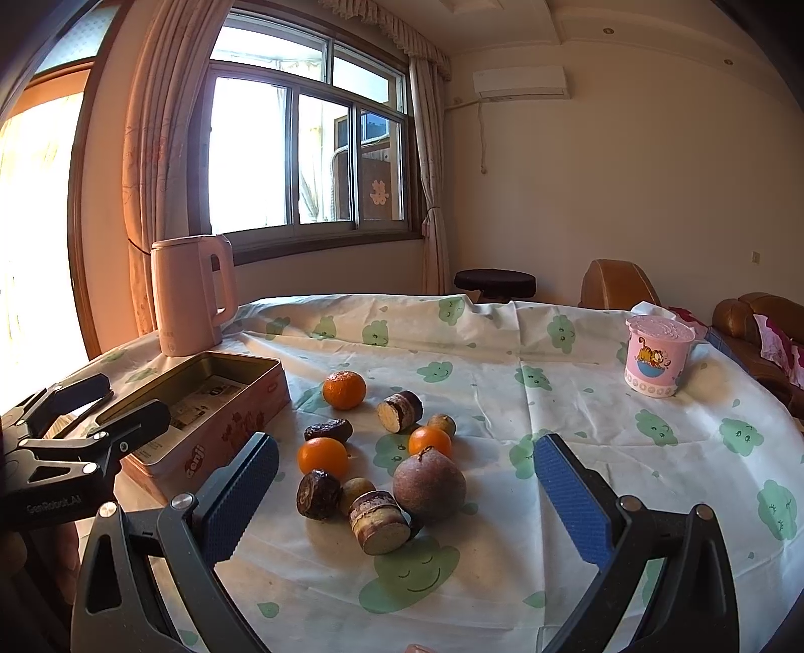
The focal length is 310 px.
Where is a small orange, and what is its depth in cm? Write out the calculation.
Pixel: (344, 389)
Endpoints: (322, 390), (366, 390)
Apparent span = 366 - 322 = 44 px
Real span ≈ 4.6 cm
Distance from the camera = focal length × real span / apparent span = 310 × 4.6 / 44 = 32.4 cm
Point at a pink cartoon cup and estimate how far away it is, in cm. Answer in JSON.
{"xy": [660, 343], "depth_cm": 27.2}
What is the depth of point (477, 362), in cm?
41.7
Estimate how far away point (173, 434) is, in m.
0.255
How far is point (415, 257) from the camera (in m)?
2.386
